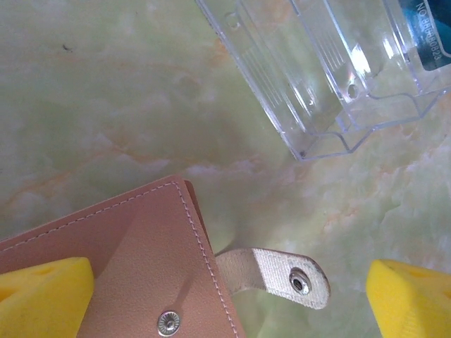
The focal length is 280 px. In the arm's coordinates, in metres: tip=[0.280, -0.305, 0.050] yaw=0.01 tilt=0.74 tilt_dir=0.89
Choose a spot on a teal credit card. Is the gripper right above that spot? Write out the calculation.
Teal credit card: at (428, 17)
Going straight down, the gripper lands at: (205, 243)
Error right in the picture ≈ 0.087 m
Error up in the picture ≈ 0.099 m
Picture right, in the arm's axes = (cos(yaw), sin(yaw)) = (cos(0.01), sin(0.01)) = (1.000, 0.010)
Picture up, in the arm's axes = (-sin(yaw), cos(yaw)) = (-0.010, 1.000)
Move = error right × picture right + error up × picture up = 0.087 × (1.000, 0.010) + 0.099 × (-0.010, 1.000) = (0.086, 0.100) m
New position = tip + move = (0.280, -0.305) + (0.086, 0.100) = (0.366, -0.205) m
Length of the move = √(0.086² + 0.100²) = 0.132 m
Lined up (within 0.02 m)? 0.132 ≥ 0.02, so no
